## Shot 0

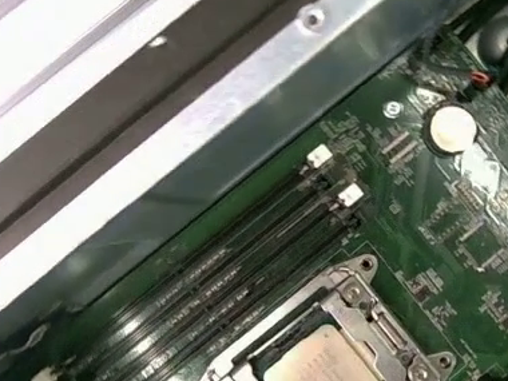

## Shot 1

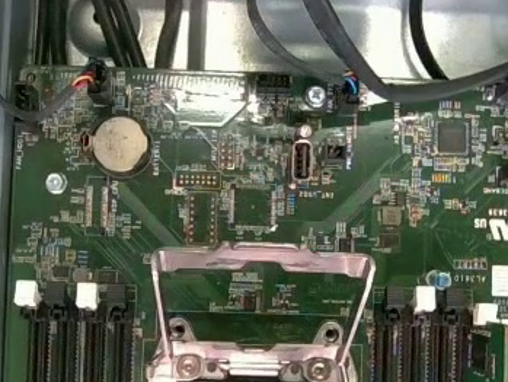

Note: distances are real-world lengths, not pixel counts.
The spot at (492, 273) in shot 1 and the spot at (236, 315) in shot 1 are ten centimetres apart.
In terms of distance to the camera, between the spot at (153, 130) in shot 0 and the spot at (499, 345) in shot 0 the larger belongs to the spot at (499, 345) in shot 0.
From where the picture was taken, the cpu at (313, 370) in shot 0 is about twenty-two centimetres away.
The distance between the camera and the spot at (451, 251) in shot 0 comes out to twenty-three centimetres.
